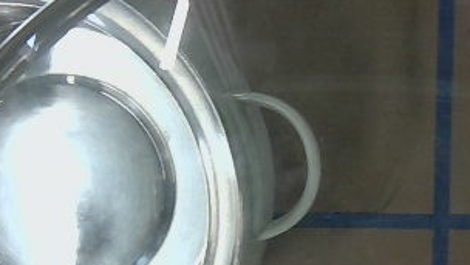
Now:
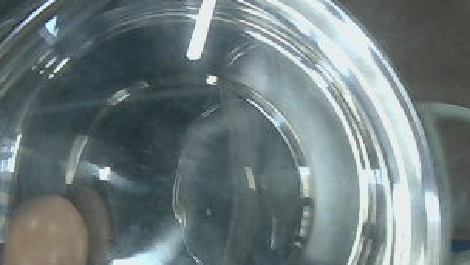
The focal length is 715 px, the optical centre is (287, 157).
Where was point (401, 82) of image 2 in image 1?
[194, 79]
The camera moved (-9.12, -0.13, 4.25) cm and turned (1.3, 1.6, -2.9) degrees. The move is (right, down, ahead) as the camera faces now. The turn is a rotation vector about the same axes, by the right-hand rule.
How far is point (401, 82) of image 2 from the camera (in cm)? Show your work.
Same point in image 1: (194, 79)
Lens distortion: small
Without the rotation = (194, 79) rotated by (-1.3, -1.6, 2.9) degrees = (178, 90)
Parallax in x = 178 - 401 = -223 px
Pixels from centre = 178 - 287 = -109 px
Depth = (focal length · move right - pixels from centre · move ahead) / parallax = (715 · (-9.12) - (-109) · 4.25) / (-223) = (-6520.8 - (-463.25)) / (-223) = -6057.55 / (-223) = 27.2 cm
